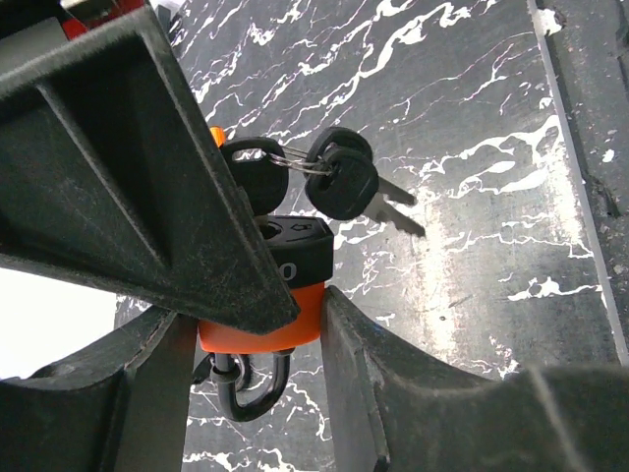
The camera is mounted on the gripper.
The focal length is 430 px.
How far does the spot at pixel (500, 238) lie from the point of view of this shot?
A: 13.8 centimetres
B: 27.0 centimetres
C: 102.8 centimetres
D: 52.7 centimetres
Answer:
B
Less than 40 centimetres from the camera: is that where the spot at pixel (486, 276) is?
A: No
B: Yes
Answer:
B
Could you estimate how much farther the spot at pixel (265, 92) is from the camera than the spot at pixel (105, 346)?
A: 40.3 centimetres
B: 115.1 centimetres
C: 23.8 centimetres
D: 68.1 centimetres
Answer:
A
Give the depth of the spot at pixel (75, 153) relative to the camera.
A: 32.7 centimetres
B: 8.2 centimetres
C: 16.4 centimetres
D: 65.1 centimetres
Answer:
B
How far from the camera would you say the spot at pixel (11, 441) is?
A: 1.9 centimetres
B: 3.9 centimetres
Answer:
B
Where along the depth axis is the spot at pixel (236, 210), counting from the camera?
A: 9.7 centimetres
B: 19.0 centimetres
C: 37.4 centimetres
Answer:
A
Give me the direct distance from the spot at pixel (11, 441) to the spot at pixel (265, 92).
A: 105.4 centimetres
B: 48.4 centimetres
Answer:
B
